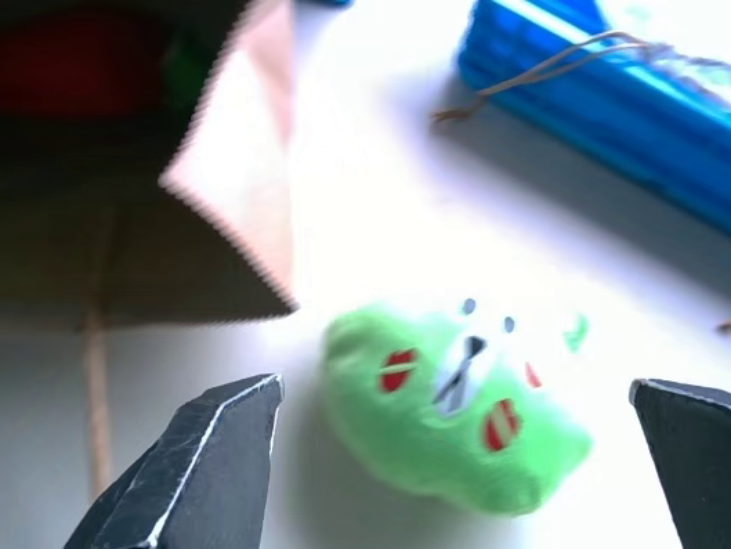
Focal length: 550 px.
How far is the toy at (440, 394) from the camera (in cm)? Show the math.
True span ≈ 7.5 cm
Endpoints: (390, 303), (507, 514)
Apparent span = √((507 − 390)² + (514 − 303)²) = 241 px
Distance = focal length × true span / apparent span = 550 × 7.5 / 241 = 17.1 cm
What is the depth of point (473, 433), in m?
0.161
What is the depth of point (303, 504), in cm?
17.5
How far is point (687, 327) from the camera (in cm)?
25.1
